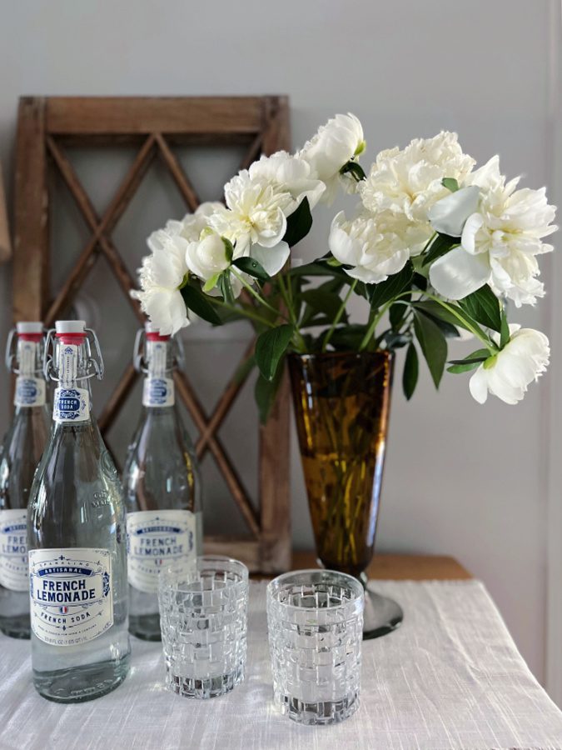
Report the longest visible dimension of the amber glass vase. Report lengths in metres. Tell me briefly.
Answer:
Looks like 0.268 meters.
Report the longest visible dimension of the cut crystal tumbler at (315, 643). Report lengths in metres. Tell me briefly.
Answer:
Looks like 0.121 meters.
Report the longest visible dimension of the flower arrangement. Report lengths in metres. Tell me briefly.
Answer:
Looks like 0.314 meters.
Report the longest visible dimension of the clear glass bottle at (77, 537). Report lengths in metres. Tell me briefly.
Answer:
Looks like 0.316 meters.
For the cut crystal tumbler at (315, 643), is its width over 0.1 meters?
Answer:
no
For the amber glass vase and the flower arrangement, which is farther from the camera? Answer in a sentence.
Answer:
The amber glass vase is the more distant one.
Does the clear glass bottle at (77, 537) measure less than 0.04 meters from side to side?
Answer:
no
